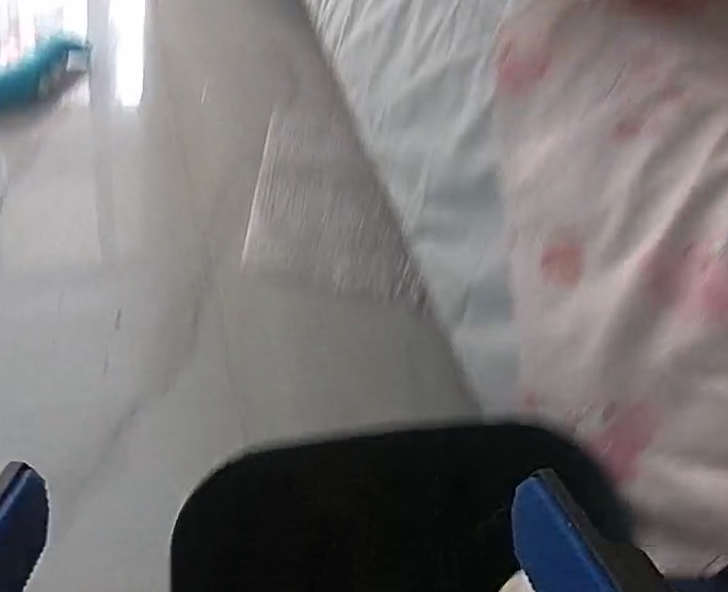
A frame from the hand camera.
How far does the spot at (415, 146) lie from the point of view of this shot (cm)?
48.5 centimeters
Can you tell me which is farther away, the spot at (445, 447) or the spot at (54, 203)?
The spot at (54, 203)
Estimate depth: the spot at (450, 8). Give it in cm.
44.3 centimeters
